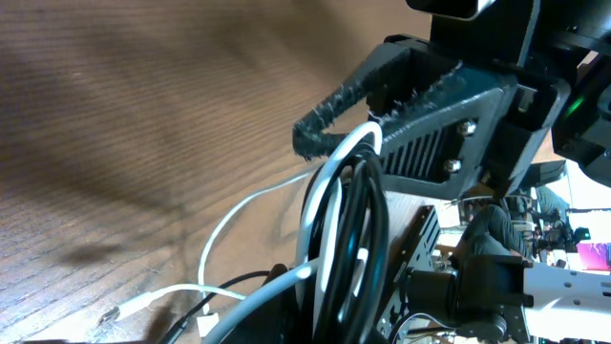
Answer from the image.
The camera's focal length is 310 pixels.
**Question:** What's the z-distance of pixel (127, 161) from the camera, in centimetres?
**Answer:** 19.9

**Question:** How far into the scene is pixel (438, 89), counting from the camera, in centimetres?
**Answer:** 13.2

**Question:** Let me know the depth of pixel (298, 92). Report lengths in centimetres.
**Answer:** 34.3

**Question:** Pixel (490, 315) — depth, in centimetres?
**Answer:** 33.2

